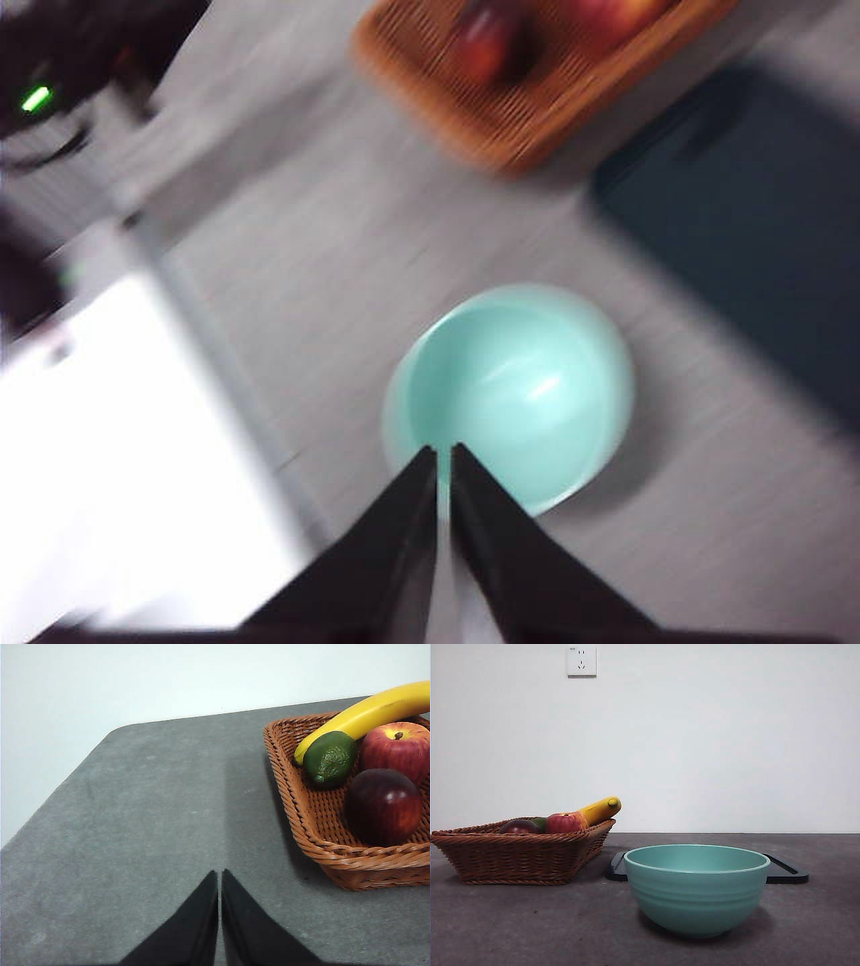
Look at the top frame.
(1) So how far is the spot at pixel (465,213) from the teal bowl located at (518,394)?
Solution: Somewhere around 14.6 centimetres.
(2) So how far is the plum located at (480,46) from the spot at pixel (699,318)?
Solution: Somewhere around 23.9 centimetres.
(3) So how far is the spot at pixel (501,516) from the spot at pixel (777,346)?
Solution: Somewhere around 30.9 centimetres.
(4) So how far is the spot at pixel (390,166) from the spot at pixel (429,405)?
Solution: Somewhere around 21.7 centimetres.
